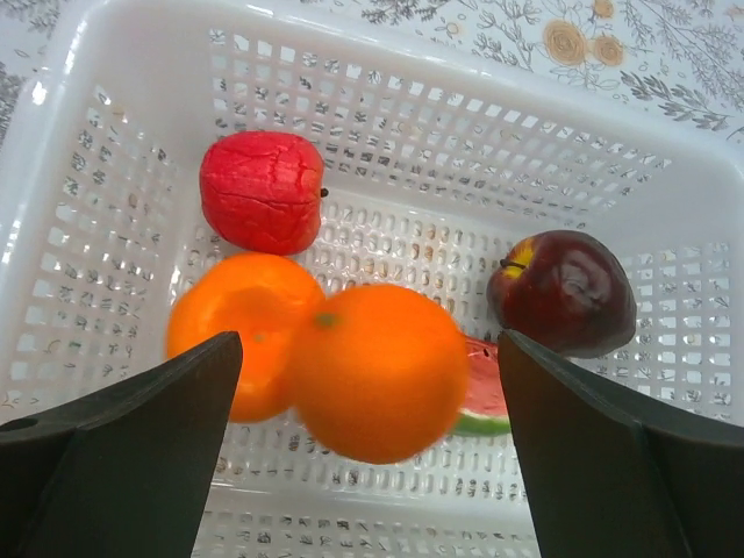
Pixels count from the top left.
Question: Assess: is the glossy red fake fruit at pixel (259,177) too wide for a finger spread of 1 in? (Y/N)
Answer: Y

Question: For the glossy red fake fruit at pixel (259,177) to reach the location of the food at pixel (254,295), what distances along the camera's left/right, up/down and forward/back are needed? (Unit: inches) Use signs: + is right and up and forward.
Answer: -0.1, -2.2, 0.0

